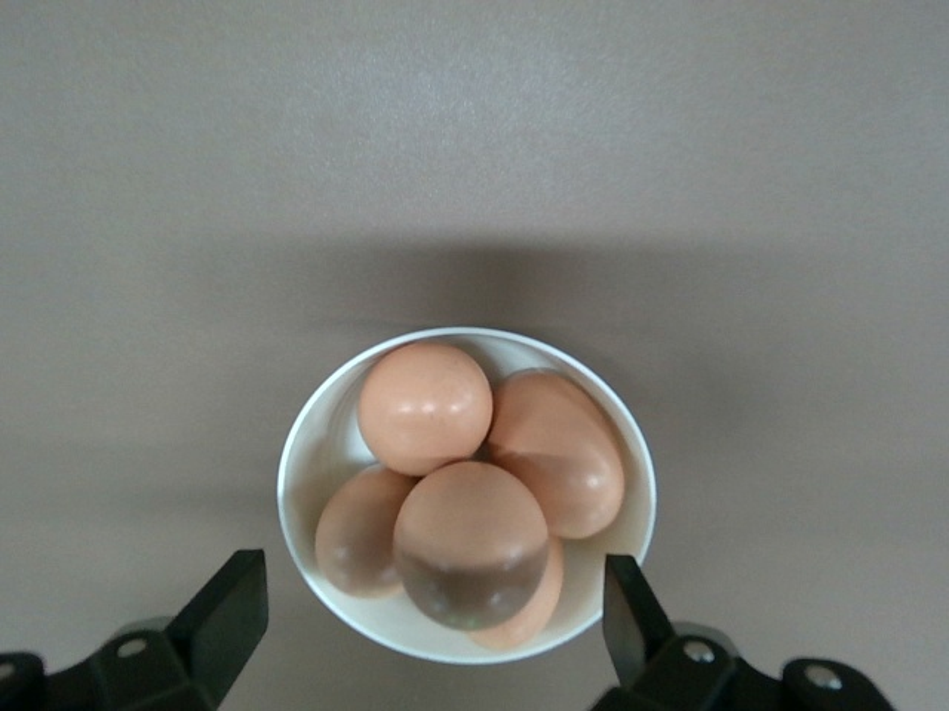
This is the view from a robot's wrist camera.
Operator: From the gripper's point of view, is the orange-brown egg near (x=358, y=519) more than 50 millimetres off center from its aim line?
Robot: no
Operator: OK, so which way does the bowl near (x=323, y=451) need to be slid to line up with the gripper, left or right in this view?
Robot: right
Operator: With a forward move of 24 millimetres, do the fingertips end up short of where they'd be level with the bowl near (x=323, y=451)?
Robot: yes
